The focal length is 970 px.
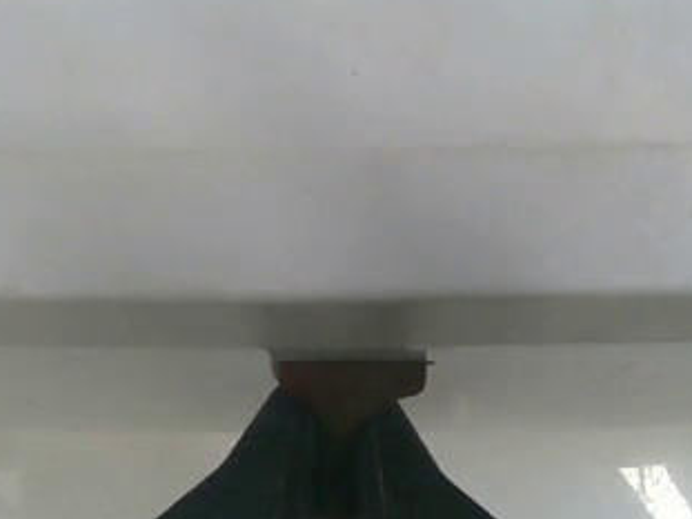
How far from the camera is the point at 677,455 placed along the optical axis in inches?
10.53

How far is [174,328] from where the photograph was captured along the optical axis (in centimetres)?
10.3

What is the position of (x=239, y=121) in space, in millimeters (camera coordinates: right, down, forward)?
(-12, -16, 112)

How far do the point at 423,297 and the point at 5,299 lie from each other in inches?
1.62

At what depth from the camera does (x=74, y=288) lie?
9.4cm

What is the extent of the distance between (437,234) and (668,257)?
0.023 m

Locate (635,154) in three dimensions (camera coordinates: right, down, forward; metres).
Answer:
(0.029, -0.010, 0.096)

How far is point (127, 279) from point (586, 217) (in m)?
0.045

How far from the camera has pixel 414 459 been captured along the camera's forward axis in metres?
0.112

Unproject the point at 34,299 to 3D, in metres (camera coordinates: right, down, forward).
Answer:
(-0.031, 0.004, 0.095)

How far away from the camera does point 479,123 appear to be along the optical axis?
0.363 ft

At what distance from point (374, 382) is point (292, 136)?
0.120 feet

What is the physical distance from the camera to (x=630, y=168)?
3.76 inches

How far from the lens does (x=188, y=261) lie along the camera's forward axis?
9.5 centimetres

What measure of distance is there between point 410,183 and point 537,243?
0.014 metres

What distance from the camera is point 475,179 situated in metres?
0.096

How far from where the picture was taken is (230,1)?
0.117 m
